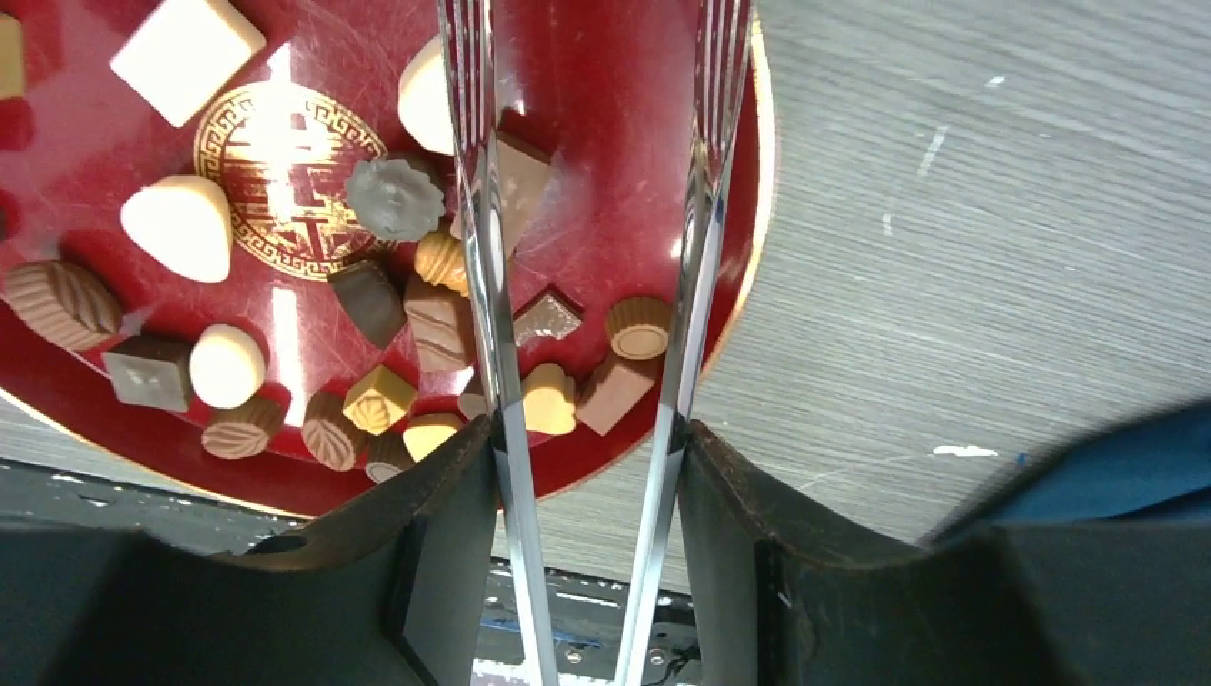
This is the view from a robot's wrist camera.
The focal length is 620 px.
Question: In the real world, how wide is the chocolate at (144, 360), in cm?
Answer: approximately 3 cm

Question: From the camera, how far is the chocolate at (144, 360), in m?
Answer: approximately 0.23 m

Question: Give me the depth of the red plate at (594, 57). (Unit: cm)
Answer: approximately 18 cm

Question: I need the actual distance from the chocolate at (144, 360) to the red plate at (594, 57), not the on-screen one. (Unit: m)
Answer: approximately 0.20 m

